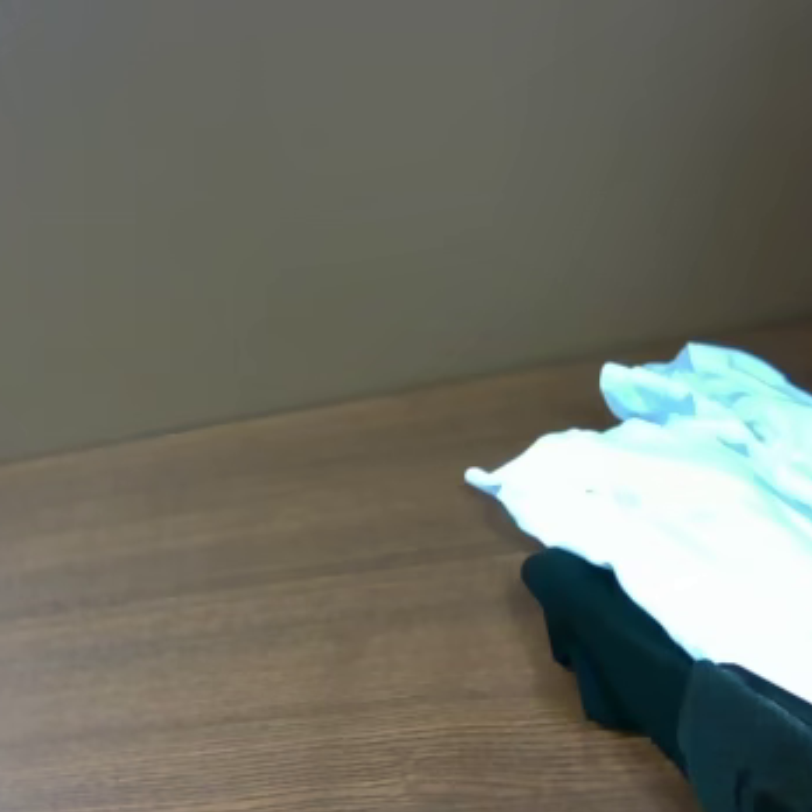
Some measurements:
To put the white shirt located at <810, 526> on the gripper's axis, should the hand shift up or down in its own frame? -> In the end effector's frame, pointing straight at the white shirt located at <810, 526> requires the gripper to move down.
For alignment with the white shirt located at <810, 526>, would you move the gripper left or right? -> Horizontally, the white shirt located at <810, 526> is offset from the gripper to the right.
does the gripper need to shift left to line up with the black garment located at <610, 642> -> no
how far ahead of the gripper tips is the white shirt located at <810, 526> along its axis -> The white shirt located at <810, 526> lies ahead of the gripper tips, along the gripper axis, by 231 mm.
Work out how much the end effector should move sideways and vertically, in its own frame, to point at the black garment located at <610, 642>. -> In the end effector's frame, pointing the fingers straight at the black garment located at <610, 642> calls for a shift of 110 mm right and 140 mm down.
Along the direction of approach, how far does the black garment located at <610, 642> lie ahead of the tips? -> Ignoring sideways offset, the black garment located at <610, 642> is ahead of the fingertips along the tool axis by 171 mm.
